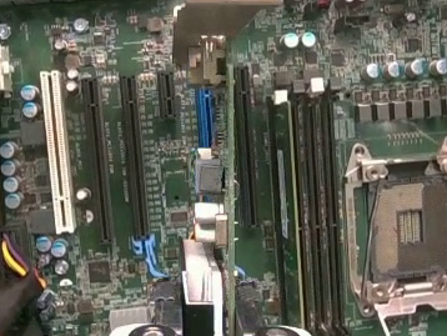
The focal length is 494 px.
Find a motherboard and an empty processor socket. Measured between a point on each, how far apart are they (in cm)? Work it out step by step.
Motherboard: at (116, 60), depth ≈ 27.0 cm
Empty processor socket: at (410, 222), depth ≈ 28.7 cm
Offset across the image ≈ 19.3 cm
Depth offset = 28.7 − 27.0 = 1.7 cm
Straight-line distance = √(offset across the image² + depth offset²) = √(19.3² + 1.7²) = 19.4 cm
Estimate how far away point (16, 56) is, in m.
0.266
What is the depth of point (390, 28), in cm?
28.0
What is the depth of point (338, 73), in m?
0.280
